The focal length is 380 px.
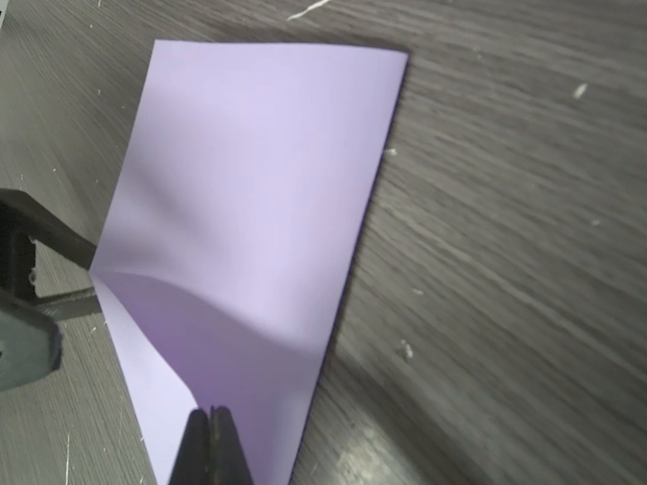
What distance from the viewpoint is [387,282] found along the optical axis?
0.119 m

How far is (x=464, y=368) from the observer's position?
4.32 inches

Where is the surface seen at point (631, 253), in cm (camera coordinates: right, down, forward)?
(6.0, 0.1, 9.8)

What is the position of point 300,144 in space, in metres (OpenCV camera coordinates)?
(-0.009, -0.032, 0.132)

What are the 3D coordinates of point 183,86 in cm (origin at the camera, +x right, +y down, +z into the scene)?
(-6.5, -6.9, 16.3)

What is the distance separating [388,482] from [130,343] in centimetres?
9.4

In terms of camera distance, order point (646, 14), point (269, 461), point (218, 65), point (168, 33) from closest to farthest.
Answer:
point (646, 14) < point (269, 461) < point (218, 65) < point (168, 33)

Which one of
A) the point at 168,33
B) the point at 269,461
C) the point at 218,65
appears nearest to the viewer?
the point at 269,461

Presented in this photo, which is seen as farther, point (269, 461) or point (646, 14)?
point (269, 461)

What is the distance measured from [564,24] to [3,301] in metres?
0.160

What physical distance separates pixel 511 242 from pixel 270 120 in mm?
82

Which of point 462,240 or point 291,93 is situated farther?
point 291,93

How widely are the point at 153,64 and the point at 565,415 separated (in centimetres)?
20.0

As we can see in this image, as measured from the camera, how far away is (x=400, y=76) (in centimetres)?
12.1

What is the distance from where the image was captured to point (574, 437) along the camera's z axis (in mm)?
100

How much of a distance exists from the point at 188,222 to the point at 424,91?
96mm

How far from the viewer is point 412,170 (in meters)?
0.118

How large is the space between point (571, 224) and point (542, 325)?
22mm

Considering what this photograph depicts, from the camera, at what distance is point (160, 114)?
0.168 m

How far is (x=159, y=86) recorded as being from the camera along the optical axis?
172 mm

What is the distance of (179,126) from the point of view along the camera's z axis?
16.0 centimetres

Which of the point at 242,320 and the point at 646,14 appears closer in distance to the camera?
the point at 646,14

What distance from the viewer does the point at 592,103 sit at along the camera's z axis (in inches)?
4.00
